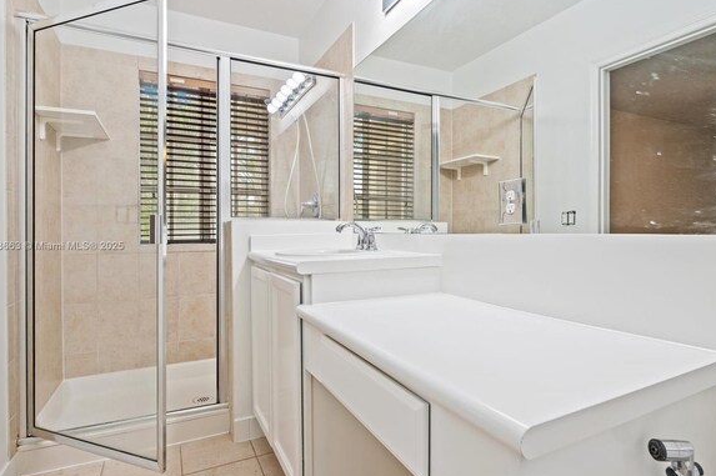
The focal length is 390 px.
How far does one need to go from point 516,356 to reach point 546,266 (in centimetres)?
42

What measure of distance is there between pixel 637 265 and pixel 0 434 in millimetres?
2176

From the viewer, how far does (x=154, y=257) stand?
1570mm

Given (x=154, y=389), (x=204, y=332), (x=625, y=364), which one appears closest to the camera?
(x=625, y=364)

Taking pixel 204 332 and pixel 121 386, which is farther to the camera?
pixel 204 332

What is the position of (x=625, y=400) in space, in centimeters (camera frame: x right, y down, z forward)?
(36, 22, 52)

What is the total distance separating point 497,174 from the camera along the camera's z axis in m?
1.21

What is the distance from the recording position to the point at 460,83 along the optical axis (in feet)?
4.54

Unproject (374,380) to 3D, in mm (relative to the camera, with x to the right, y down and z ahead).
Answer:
(32, 281, 763)

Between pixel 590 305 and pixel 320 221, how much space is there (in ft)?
4.72

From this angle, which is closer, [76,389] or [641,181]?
[641,181]

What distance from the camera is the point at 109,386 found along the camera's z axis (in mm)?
1681

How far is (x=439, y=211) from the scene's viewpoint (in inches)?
58.7

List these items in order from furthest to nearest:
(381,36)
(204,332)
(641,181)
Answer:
(204,332) → (381,36) → (641,181)

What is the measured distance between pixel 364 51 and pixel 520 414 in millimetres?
1986

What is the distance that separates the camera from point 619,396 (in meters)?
0.52

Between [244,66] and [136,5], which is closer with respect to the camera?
[136,5]

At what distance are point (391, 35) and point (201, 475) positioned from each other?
82.1 inches

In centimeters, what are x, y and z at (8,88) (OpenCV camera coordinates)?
(-140, -60, 160)

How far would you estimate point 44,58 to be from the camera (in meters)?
1.73

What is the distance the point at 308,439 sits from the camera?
1.20 metres

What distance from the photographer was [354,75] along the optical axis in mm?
2131

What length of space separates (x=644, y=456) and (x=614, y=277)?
40cm
